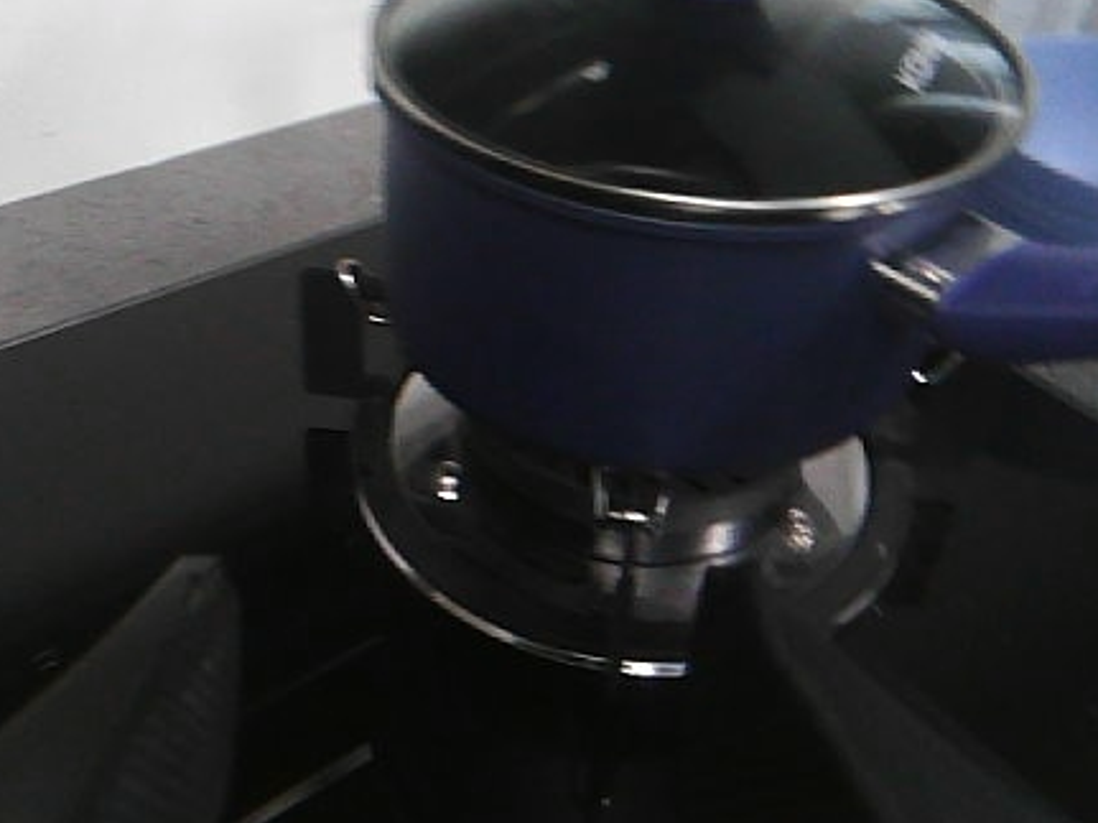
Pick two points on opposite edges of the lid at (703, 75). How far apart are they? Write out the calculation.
Physical size ≈ 16.0 cm
Edge pixels: (376, 48), (1023, 103)
Apparent size = sqrt((1023 - 376)^2 + (103 - 48)^2) = 649 px
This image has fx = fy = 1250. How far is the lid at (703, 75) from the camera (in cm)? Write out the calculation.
Depth = focal length * physical size / apparent size = 1250 * 16.0 / 649 = 30.8 cm
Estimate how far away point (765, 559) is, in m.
0.368
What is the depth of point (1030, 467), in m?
0.412
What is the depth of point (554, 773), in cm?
32.1
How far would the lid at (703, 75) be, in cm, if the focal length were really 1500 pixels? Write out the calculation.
Depth = focal length * physical size / apparent size = 1500 * 16.0 / 649 = 37.0 cm
